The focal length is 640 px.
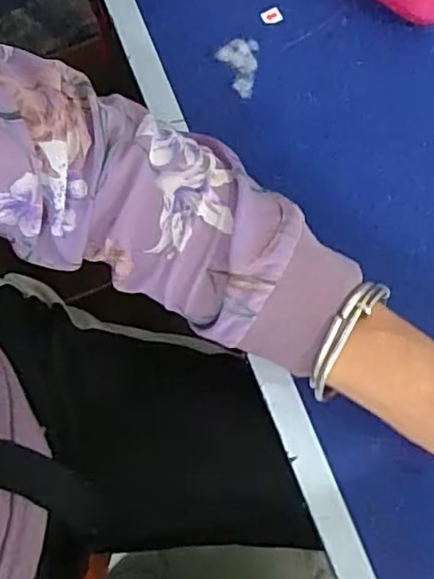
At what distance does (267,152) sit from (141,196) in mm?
108

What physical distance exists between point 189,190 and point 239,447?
9.41 inches

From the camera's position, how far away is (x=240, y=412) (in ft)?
1.637

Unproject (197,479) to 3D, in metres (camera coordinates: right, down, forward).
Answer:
(-0.014, 0.139, 0.489)

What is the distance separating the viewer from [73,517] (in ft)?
1.567

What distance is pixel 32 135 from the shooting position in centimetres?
28.9

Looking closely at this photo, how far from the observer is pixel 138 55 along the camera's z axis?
1.322 feet

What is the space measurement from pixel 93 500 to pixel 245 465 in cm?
11.4

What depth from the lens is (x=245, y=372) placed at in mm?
504

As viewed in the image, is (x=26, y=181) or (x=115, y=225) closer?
(x=26, y=181)

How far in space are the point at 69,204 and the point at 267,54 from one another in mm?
175

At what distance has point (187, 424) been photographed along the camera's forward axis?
0.502m

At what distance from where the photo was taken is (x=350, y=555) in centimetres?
36.3

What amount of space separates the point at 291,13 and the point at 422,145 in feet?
0.412

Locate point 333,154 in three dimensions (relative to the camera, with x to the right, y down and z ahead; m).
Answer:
(0.075, -0.088, 0.399)

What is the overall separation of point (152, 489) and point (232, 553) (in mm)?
475

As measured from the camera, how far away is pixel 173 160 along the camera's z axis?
328 millimetres

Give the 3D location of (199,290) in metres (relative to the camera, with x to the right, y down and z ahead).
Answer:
(-0.009, -0.001, 0.332)

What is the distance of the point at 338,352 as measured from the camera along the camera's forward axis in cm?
32.2
